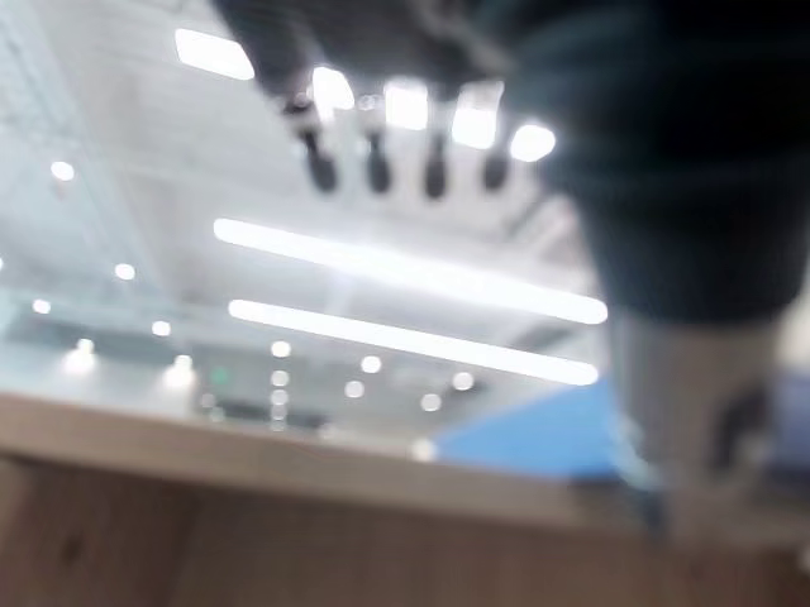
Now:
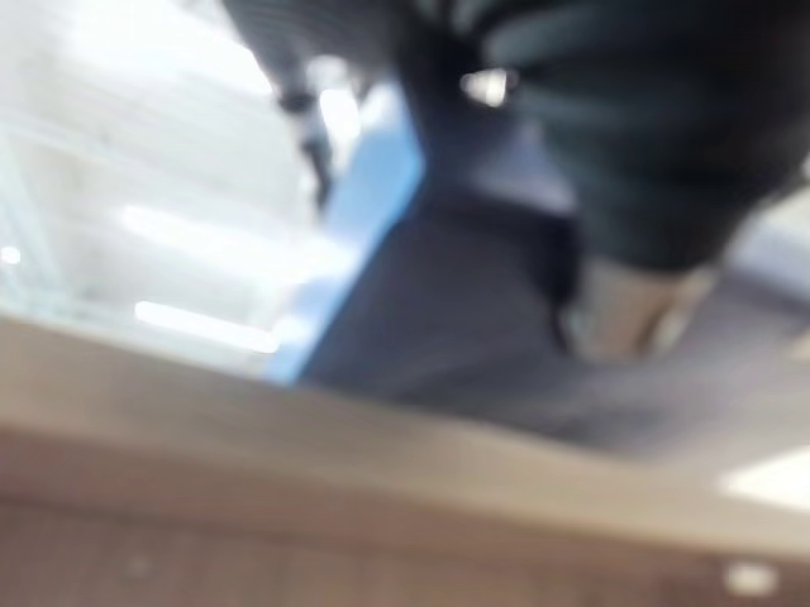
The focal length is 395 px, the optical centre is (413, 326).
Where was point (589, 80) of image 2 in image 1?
on the gripper
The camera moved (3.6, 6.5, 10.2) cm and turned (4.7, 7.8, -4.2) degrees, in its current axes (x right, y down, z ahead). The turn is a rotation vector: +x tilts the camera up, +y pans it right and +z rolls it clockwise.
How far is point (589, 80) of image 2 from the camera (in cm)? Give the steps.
Same point in image 1: it moves with the camera, so can't triangulate
Depth by eye ≈ 5.1 cm
